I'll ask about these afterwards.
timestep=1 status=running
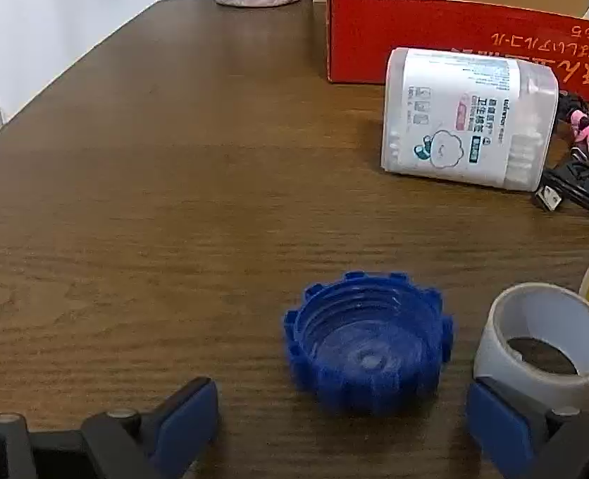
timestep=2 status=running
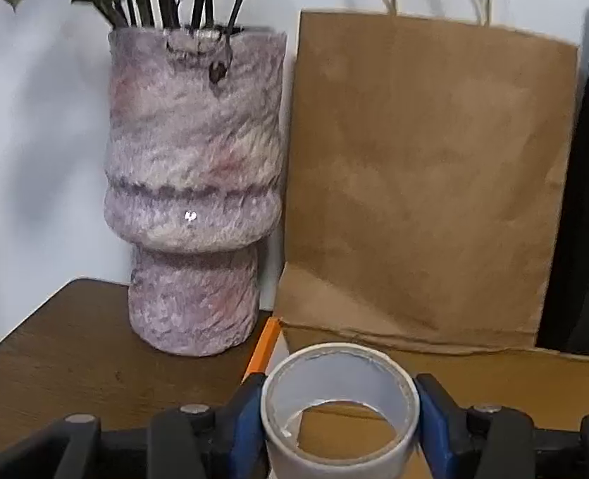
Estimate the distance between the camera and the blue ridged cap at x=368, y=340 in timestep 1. Roughly 6.7 inches from the viewpoint.
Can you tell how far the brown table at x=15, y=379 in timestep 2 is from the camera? Estimated at 13.7 inches.
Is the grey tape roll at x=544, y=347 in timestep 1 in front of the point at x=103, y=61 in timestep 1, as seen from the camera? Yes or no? Yes.
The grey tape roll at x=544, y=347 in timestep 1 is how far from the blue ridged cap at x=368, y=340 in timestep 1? Close to 2.7 inches.
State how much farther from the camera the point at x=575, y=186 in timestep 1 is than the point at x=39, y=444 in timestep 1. By about 5.7 inches.
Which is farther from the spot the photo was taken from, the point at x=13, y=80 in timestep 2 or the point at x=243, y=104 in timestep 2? The point at x=13, y=80 in timestep 2 is further.
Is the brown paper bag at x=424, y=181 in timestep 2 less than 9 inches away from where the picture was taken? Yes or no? No.
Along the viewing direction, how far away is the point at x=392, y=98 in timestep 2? About 13.9 inches.
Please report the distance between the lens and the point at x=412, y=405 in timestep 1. About 6.4 inches from the camera.
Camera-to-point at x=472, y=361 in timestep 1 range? About 6.9 inches from the camera.
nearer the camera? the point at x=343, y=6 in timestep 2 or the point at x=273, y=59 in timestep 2 The point at x=273, y=59 in timestep 2 is closest.
